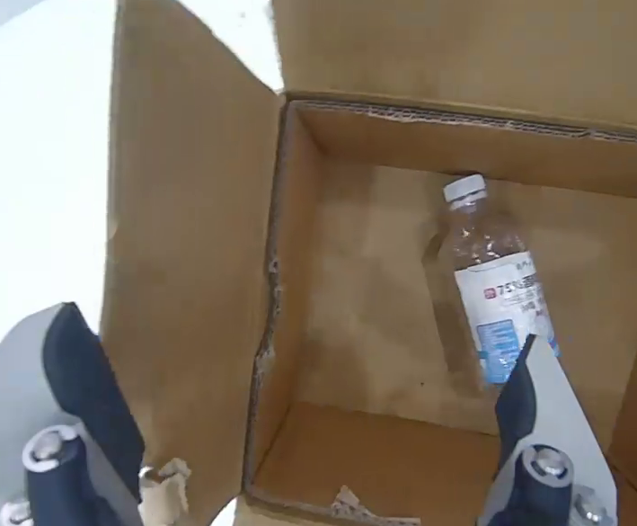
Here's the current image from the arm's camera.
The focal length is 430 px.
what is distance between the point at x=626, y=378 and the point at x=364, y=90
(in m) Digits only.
0.307
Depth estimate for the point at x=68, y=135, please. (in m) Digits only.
0.425
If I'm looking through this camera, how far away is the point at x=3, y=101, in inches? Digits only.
17.0
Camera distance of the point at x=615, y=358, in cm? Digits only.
33.6
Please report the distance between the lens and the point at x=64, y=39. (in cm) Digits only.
41.9
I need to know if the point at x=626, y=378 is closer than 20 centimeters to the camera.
No
